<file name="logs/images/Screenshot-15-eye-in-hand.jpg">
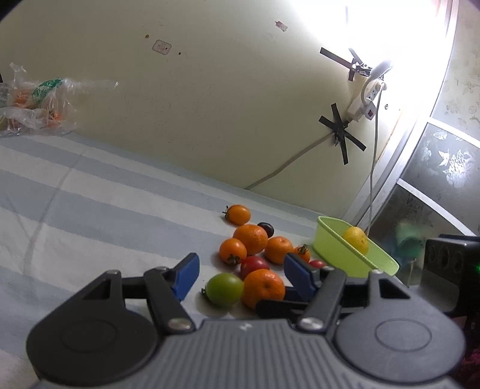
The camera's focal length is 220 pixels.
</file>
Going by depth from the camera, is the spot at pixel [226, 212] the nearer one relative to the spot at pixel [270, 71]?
Yes.
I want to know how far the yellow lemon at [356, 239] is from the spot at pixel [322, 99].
Around 360 mm.
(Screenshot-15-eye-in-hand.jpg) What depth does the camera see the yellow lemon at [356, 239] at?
Around 389 mm.
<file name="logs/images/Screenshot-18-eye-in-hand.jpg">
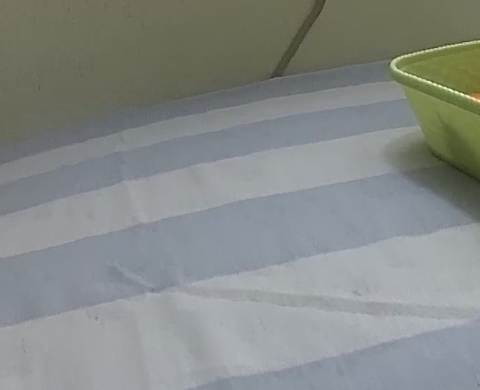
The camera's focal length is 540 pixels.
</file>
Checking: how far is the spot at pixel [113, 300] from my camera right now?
Around 235 mm.
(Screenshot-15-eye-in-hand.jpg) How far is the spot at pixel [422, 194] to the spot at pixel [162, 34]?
Around 854 mm.
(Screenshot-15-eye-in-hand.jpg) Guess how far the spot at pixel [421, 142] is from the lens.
Around 604 mm.
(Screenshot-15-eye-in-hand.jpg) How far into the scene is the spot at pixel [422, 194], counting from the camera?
Around 582 mm.
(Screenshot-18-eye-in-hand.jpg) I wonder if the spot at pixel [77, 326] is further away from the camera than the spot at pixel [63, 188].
No.
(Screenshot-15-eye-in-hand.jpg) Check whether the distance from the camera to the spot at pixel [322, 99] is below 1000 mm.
Yes.
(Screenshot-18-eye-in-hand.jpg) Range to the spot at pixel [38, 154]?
Around 438 mm.
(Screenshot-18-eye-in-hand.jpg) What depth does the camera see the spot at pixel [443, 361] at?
Around 177 mm.
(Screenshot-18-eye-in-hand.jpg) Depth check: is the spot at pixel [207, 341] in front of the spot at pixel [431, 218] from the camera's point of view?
Yes.
